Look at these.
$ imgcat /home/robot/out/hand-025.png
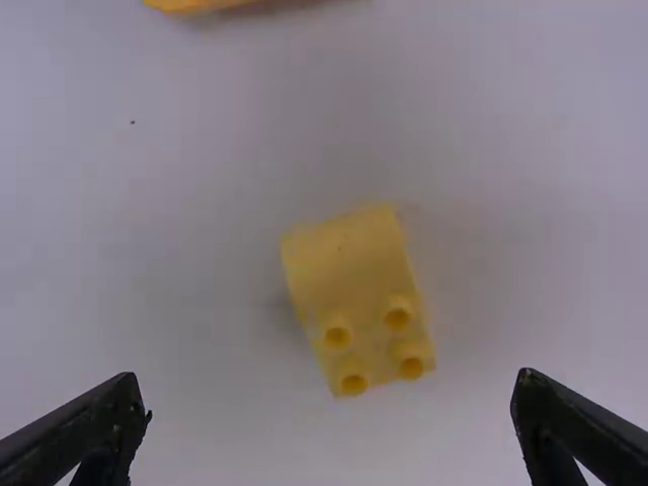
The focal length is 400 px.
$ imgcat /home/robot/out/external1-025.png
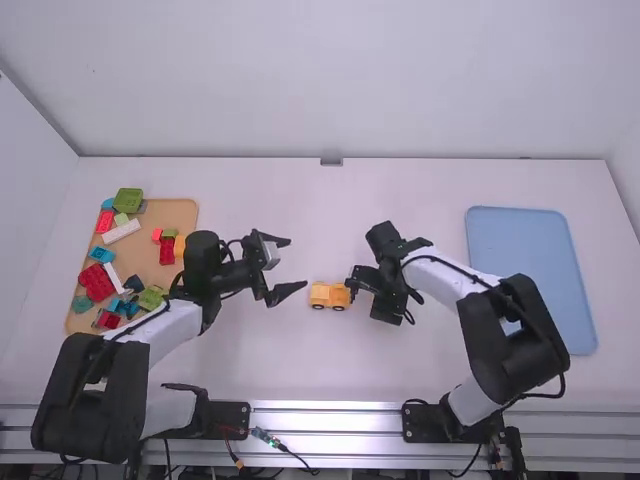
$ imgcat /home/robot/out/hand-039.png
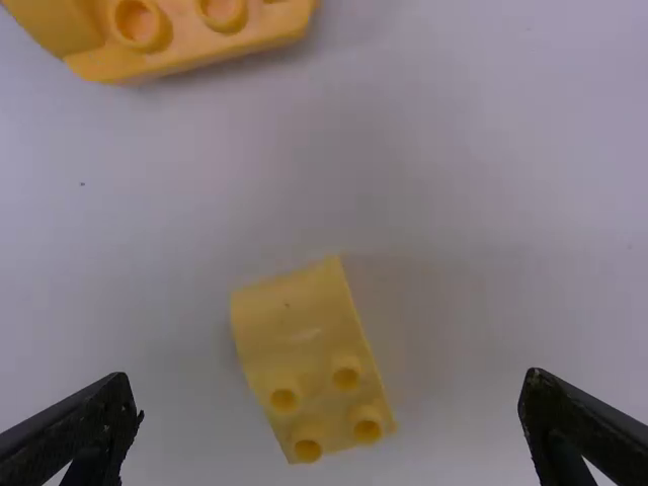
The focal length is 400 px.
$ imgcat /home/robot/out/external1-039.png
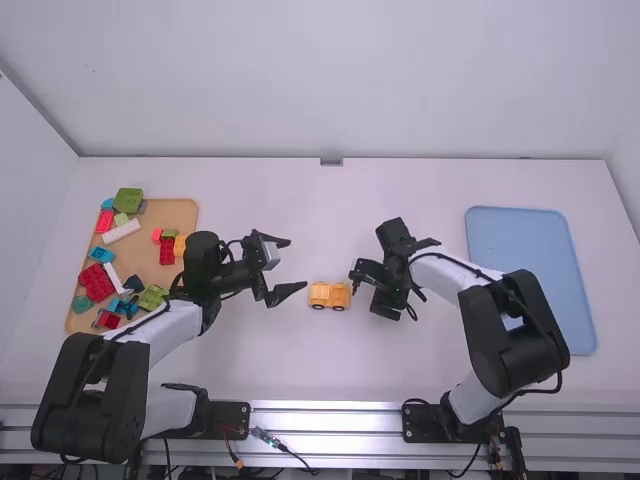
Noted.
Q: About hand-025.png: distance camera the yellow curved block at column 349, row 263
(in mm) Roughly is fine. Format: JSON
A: {"answer_mm": 100}
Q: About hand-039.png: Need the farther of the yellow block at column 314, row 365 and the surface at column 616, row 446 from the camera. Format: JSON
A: {"answer": "yellow block at column 314, row 365"}
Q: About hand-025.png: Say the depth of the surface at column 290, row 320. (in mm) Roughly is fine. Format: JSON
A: {"answer_mm": 126}
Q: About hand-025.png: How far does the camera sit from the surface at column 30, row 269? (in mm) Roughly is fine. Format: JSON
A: {"answer_mm": 115}
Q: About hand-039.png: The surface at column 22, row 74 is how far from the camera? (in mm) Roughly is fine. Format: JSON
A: {"answer_mm": 94}
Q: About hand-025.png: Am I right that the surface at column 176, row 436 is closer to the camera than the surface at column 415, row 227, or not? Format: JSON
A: {"answer": false}
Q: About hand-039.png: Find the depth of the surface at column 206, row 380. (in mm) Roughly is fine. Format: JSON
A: {"answer_mm": 119}
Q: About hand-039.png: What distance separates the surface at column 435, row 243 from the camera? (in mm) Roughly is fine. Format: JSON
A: {"answer_mm": 109}
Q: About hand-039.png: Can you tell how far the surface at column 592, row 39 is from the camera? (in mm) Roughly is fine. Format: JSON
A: {"answer_mm": 96}
